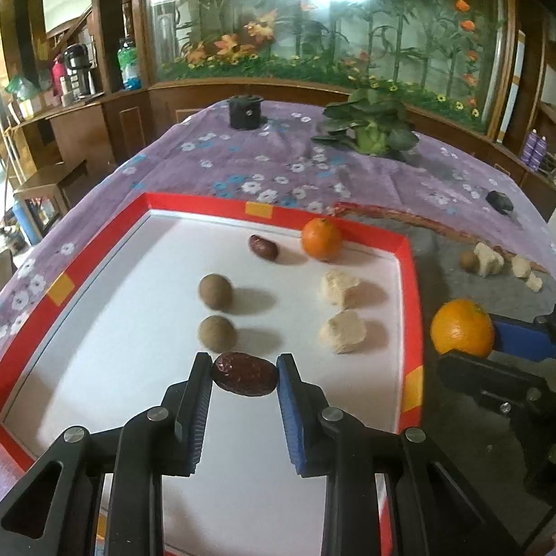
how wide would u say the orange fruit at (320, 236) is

The orange fruit at (320, 236) is approximately 1.3 inches in width.

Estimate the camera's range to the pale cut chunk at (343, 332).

Along the camera's viewing axis, the pale cut chunk at (343, 332) is 6.4 inches out.

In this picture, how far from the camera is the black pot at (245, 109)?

The camera depth at the black pot at (245, 109) is 16.5 inches.

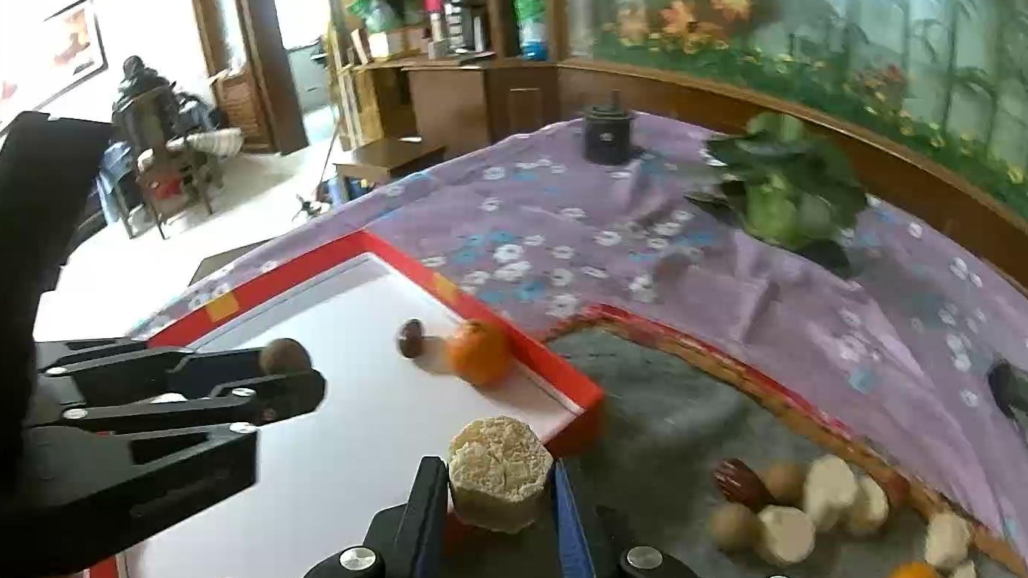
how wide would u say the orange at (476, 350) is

The orange at (476, 350) is approximately 1.3 inches in width.

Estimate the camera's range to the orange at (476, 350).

Along the camera's viewing axis, the orange at (476, 350) is 9.2 inches out.

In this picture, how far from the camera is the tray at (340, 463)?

The camera depth at the tray at (340, 463) is 8.5 inches.

